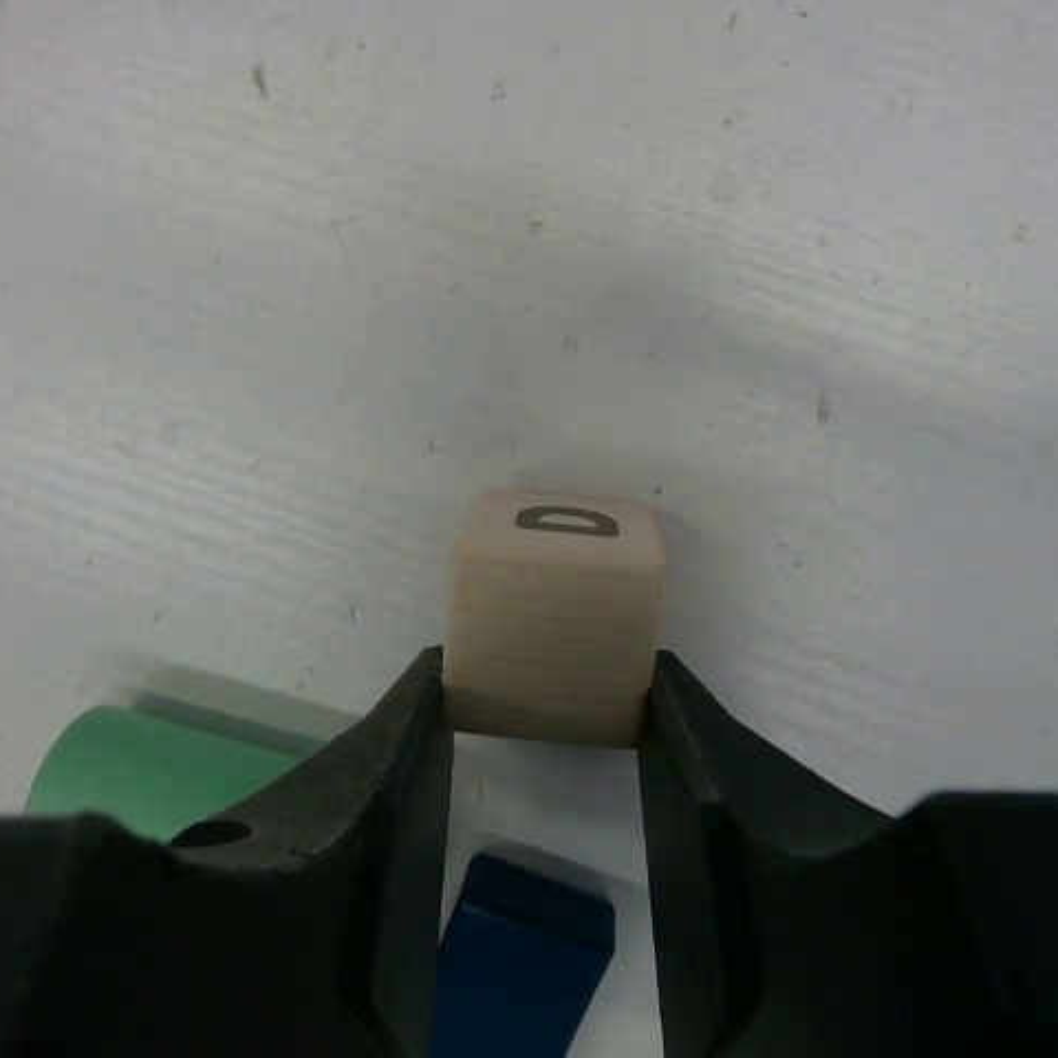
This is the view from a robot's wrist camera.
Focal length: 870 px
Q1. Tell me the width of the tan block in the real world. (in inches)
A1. 1.2 inches.

